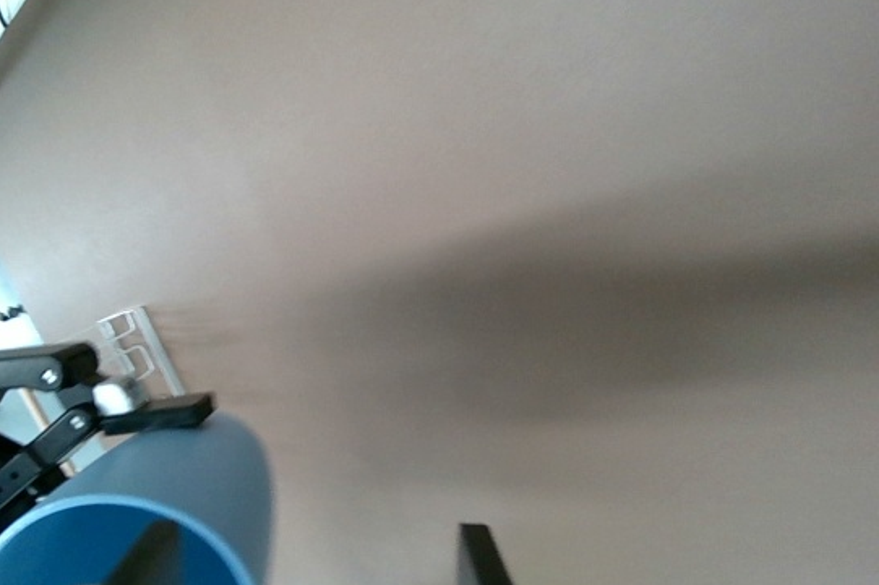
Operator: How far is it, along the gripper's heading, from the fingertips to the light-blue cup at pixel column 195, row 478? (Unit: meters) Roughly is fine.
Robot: 0.03 m
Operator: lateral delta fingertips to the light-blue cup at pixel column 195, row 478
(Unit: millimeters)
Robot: 41 mm to the left
